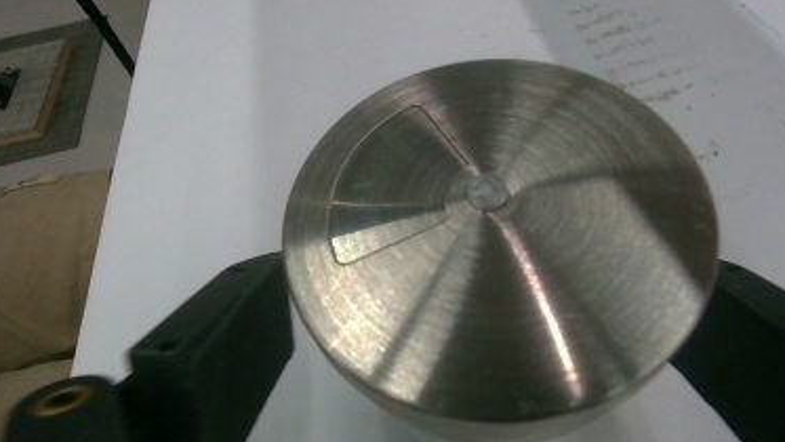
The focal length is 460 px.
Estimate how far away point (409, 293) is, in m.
0.071
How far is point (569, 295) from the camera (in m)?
0.069
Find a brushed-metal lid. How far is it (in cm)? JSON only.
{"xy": [504, 232], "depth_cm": 7.4}
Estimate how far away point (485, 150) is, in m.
0.083
